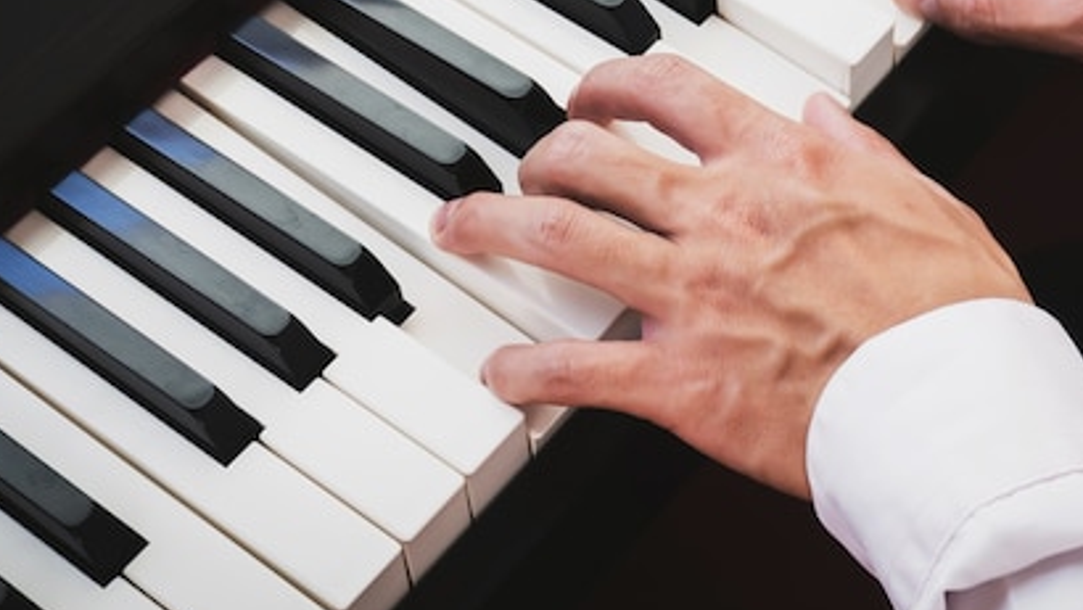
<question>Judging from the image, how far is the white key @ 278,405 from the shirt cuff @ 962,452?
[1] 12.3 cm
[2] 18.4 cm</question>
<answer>[2]</answer>
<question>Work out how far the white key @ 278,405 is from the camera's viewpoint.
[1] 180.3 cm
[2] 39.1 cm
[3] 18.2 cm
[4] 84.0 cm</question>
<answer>[4]</answer>
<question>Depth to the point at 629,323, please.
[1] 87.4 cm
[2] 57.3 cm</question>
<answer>[1]</answer>
